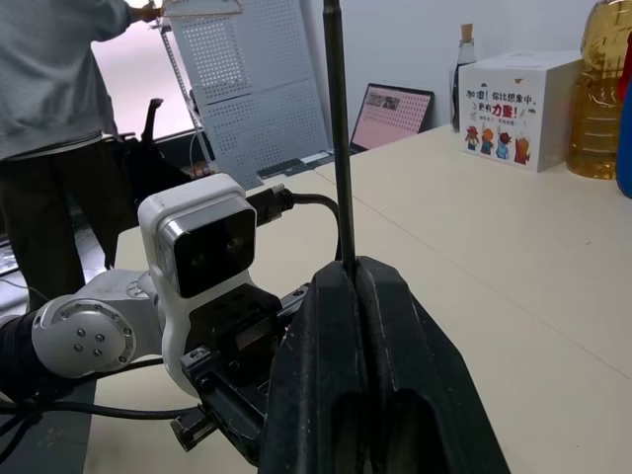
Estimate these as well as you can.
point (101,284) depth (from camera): 27.0 centimetres
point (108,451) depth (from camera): 31.3 centimetres
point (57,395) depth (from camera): 27.4 centimetres
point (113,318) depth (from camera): 25.4 centimetres
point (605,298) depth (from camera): 35.7 centimetres
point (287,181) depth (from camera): 79.5 centimetres
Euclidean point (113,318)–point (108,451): 14.0 centimetres
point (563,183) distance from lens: 56.0 centimetres
